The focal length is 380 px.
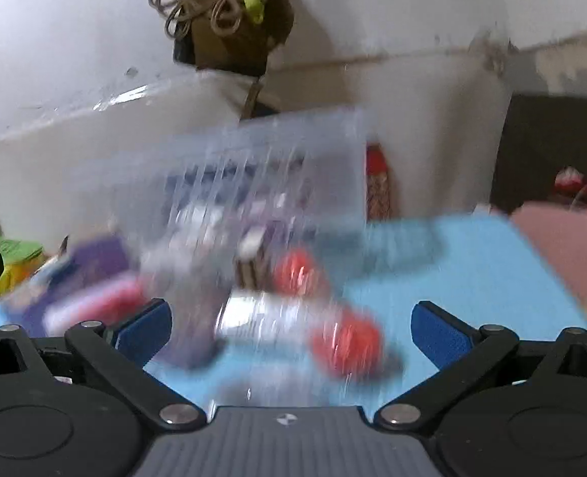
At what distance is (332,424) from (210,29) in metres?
0.819

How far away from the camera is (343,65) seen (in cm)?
97.9

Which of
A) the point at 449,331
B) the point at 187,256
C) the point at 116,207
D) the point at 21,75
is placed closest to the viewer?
the point at 449,331

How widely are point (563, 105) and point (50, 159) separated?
149.2 cm

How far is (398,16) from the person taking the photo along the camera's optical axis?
947 millimetres

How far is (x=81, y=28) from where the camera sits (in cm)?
83.8

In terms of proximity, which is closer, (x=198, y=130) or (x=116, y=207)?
(x=116, y=207)

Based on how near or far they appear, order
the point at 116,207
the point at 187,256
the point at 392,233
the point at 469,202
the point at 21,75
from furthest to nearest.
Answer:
the point at 469,202, the point at 21,75, the point at 392,233, the point at 116,207, the point at 187,256

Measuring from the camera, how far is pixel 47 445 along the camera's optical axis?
1.65 inches

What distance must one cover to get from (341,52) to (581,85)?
27.75 inches

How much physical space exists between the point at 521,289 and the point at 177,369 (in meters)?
0.242

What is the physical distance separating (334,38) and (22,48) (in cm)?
96.0

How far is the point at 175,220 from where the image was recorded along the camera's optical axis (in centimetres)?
28.5

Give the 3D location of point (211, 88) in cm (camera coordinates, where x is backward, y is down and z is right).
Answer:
(-95.5, -40.8, -22.6)

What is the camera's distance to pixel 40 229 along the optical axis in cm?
100.3

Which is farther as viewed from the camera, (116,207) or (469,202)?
(469,202)

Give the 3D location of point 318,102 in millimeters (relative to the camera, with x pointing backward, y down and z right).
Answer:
(-1005, -379, 70)

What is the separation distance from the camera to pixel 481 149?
110.6cm

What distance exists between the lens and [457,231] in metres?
0.351

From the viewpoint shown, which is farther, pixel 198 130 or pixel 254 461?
pixel 198 130

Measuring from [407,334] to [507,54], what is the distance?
1.216 metres

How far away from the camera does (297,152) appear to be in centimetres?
23.5

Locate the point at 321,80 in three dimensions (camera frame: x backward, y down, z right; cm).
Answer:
(-98.6, -44.0, 7.9)
